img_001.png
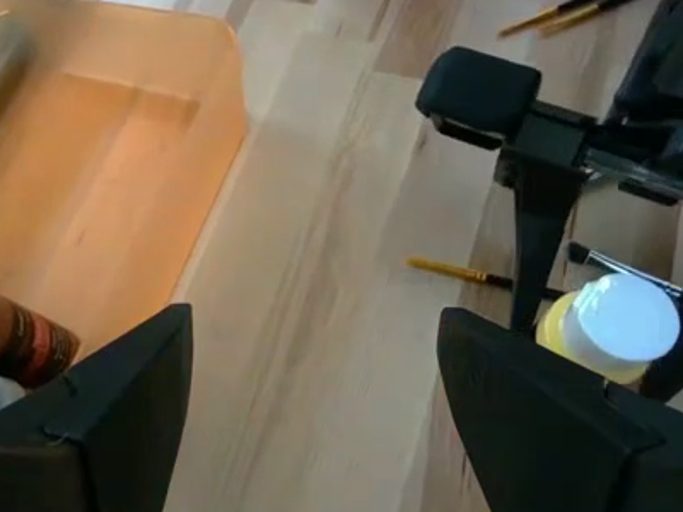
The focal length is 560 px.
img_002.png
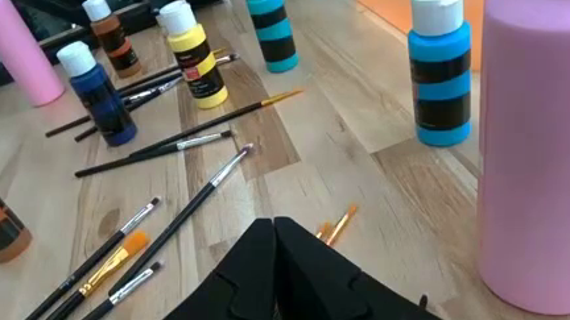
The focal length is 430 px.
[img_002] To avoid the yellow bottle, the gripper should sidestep right.
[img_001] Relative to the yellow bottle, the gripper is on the left.
